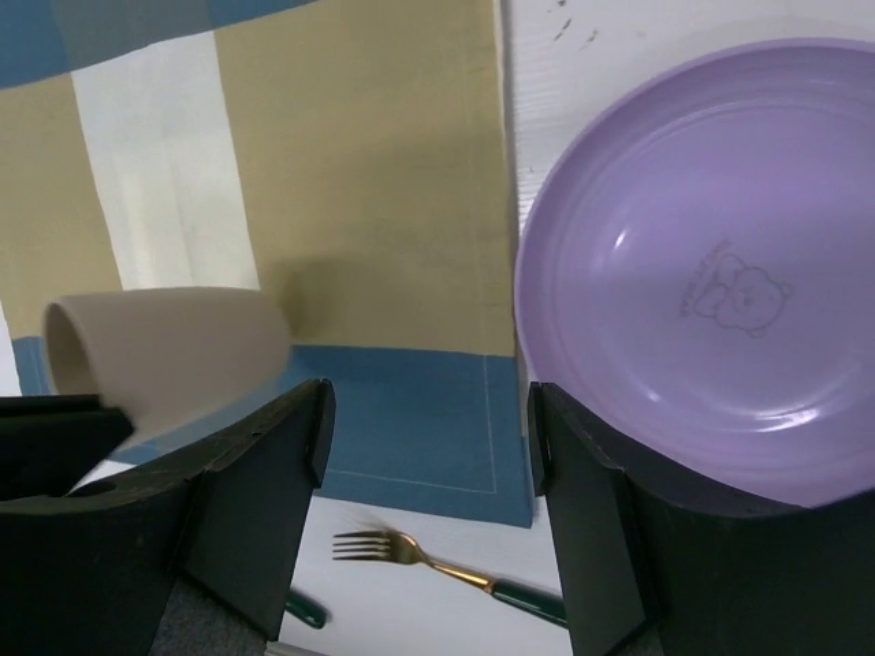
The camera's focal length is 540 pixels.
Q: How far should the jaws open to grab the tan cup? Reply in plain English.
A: The physical width of the tan cup comes out to 7.0 cm.
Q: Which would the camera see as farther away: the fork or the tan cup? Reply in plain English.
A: Comparing the tan cup and the fork, the more distant object is the fork.
